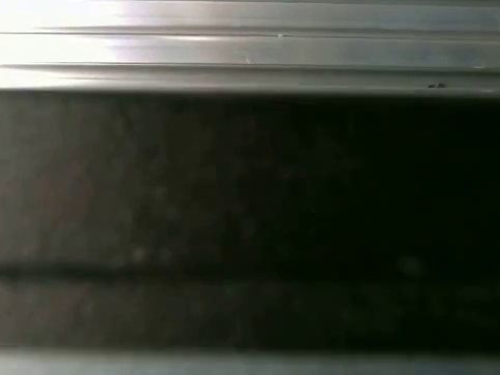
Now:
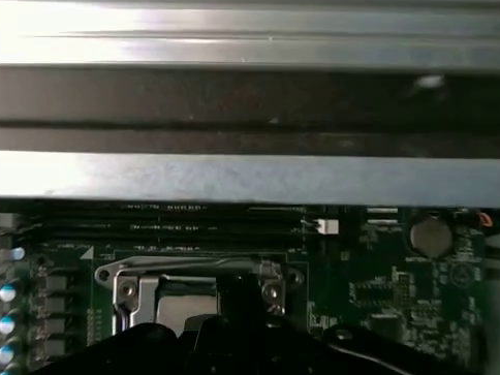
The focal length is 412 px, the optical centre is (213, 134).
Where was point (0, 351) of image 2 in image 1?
out of view
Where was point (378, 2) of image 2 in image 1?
out of view
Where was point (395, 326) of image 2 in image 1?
out of view
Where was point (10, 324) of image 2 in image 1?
out of view
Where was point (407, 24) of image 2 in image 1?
[439, 16]
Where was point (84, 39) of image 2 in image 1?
[58, 39]
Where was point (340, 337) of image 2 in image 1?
on the gripper
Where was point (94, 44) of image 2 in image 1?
[70, 44]
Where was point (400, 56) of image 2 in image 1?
[431, 54]
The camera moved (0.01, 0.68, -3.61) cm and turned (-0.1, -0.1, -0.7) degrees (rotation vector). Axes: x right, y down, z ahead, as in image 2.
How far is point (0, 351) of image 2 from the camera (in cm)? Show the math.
Same point in image 1: out of view, so can't triangulate
Estimated depth ≈ 19.2 cm
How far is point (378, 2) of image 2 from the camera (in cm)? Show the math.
Same point in image 1: out of view, so can't triangulate
Estimated depth ≈ 23.5 cm
